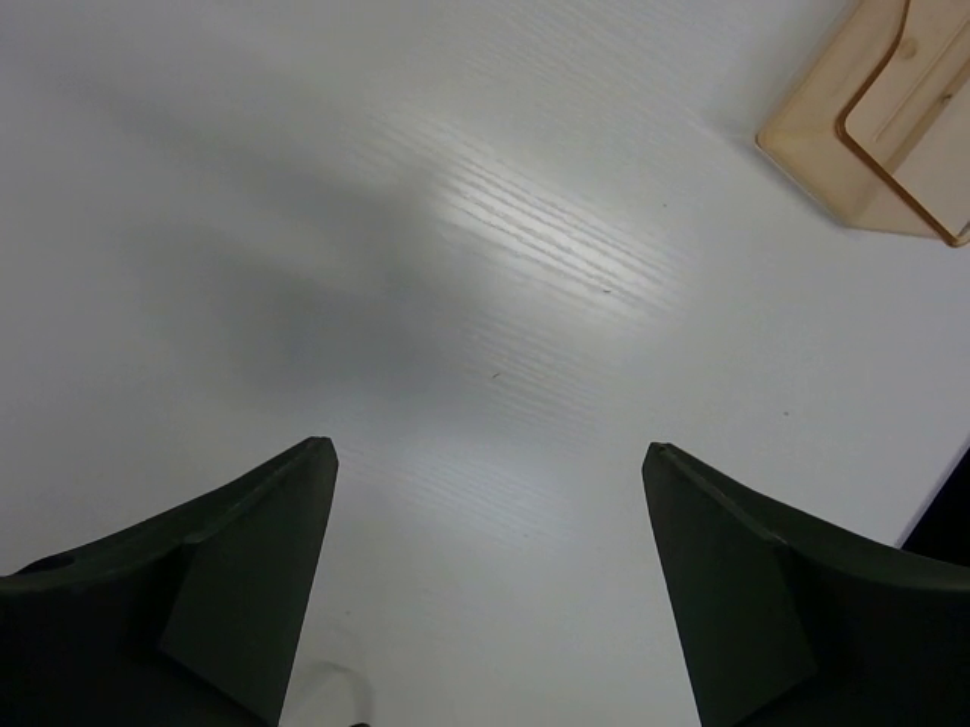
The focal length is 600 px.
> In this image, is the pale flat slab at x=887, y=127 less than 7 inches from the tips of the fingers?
no
